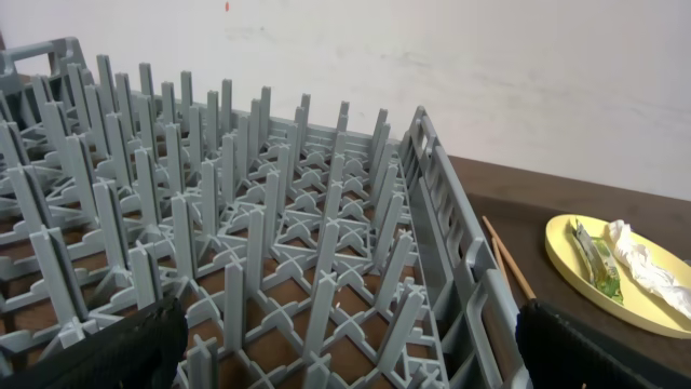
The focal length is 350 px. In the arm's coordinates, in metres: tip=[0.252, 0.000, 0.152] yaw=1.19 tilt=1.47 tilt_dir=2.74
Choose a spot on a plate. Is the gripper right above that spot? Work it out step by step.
Plate: at (644, 311)
Where the gripper would land: below the image
Offset right in the image: about 0.344 m
Offset up in the image: about 0.179 m
Image right, in the arm's axes = (cos(yaw), sin(yaw)) = (cos(1.19), sin(1.19)) = (0.372, 0.928)
Image up, in the arm's axes = (-sin(yaw), cos(yaw)) = (-0.928, 0.372)
Move = offset right * image right + offset up * image up = 0.344 * (0.372, 0.928) + 0.179 * (-0.928, 0.372) = (-0.038, 0.386) m
New position = tip + move = (0.252, 0.000) + (-0.038, 0.386) = (0.214, 0.386) m
Distance to move = sqrt((-0.038)^2 + 0.386^2) = 0.388 m
Lined up (within 0.02 m)? 0.388 >= 0.02, so no
